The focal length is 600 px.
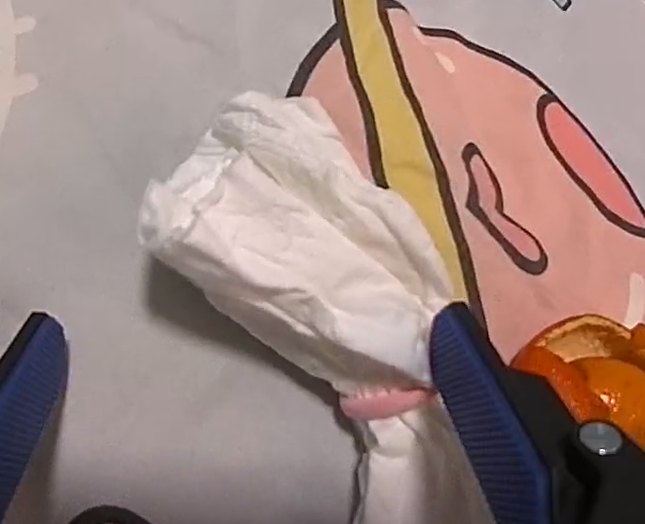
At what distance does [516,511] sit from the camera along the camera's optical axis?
0.08m

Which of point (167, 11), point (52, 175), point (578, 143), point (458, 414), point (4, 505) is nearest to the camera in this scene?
point (4, 505)

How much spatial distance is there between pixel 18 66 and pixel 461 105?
141mm

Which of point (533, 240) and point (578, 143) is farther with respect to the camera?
point (578, 143)

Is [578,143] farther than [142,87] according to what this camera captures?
Yes

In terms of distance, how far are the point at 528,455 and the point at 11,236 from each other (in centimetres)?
11.6

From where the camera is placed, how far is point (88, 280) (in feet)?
0.43

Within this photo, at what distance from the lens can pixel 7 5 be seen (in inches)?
5.76

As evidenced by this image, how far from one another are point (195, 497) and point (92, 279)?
0.06 m

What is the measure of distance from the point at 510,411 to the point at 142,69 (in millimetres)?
129

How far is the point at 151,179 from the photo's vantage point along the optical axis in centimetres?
14.5

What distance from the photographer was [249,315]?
0.400 feet

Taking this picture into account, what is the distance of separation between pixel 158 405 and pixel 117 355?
0.047 feet

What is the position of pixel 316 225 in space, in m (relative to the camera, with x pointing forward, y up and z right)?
(0.119, 0.007, -0.001)

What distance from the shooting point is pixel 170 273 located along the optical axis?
0.14 m

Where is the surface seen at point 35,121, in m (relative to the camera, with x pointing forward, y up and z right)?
(0.138, 0.035, -0.074)

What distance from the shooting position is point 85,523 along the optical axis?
0.11 m

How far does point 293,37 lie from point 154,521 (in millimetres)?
143

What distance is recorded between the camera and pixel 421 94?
0.19 meters

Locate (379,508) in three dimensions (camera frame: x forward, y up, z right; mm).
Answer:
(122, -54, 13)

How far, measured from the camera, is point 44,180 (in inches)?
5.27

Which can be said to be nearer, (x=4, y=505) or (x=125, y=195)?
(x=4, y=505)

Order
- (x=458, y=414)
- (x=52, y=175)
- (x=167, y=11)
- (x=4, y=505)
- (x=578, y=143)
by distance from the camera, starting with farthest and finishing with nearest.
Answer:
(x=578, y=143)
(x=167, y=11)
(x=52, y=175)
(x=458, y=414)
(x=4, y=505)
